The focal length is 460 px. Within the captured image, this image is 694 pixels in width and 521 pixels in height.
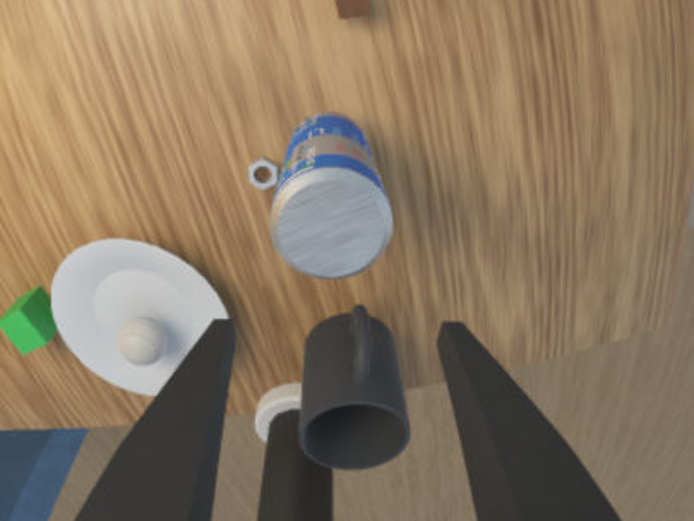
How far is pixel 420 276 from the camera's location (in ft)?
1.188

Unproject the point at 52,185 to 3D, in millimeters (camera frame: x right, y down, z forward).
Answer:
(-232, -62, 307)

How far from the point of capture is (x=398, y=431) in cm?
33.2

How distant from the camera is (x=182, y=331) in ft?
1.231

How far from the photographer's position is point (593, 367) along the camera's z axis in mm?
1525

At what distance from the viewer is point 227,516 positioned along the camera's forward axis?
1.935m

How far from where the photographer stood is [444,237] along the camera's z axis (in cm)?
34.6

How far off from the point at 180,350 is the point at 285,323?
0.331 feet

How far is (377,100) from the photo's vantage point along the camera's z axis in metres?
0.294

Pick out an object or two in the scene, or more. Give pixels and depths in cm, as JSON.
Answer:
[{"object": "nut", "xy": [259, 180], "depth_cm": 31.1}, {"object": "cube", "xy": [352, 2], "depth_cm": 24.5}, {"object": "mug", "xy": [338, 386], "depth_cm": 30.3}, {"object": "can", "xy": [329, 201], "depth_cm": 18.5}, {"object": "ball", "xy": [143, 341], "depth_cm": 33.3}, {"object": "plate", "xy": [122, 293], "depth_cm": 35.4}]

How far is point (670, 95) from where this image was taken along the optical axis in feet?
0.953

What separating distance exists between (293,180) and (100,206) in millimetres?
218

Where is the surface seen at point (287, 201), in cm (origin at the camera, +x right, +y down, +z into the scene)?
(-2.4, -2.4, 18.4)

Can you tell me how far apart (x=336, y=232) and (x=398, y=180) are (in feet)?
0.473

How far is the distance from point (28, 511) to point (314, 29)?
137.6 centimetres
